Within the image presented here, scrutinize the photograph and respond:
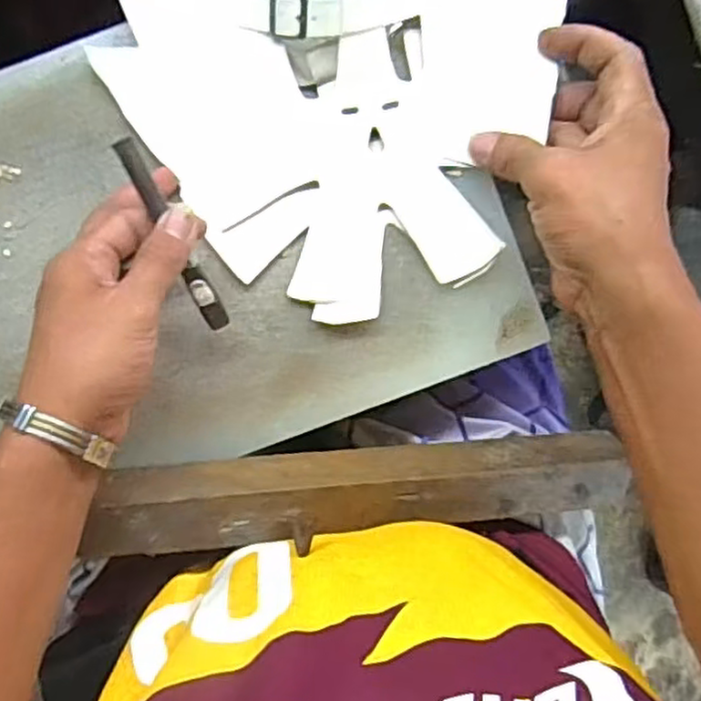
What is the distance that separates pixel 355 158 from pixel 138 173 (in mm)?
134

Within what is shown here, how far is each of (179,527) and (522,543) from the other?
236 mm

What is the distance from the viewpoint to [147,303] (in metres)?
0.34

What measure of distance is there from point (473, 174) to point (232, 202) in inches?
5.89

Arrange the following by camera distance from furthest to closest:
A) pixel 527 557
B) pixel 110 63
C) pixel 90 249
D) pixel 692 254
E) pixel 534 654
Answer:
pixel 692 254
pixel 527 557
pixel 110 63
pixel 90 249
pixel 534 654

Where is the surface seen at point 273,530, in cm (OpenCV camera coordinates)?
(-4.7, 10.9, 41.6)

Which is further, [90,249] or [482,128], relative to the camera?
[482,128]

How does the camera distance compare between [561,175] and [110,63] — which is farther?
[110,63]

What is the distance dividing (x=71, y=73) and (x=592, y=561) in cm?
49.2

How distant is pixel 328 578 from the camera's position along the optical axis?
360mm

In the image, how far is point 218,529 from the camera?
0.41m

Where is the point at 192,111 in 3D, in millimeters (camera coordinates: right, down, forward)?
(-99, -147, 432)

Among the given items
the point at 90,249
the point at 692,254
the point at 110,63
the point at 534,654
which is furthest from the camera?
the point at 692,254

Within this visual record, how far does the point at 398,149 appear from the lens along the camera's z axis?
17.21 inches

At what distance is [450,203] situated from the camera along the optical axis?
43.9 cm

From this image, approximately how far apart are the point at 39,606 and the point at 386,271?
275mm

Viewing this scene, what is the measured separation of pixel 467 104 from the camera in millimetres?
441

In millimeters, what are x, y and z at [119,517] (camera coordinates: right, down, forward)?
(-132, 95, 383)

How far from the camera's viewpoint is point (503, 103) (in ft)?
1.44

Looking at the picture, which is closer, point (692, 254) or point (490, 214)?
point (490, 214)

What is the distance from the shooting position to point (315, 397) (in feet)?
1.45

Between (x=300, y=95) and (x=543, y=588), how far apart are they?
31.7 cm

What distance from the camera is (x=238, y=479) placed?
41.1 cm
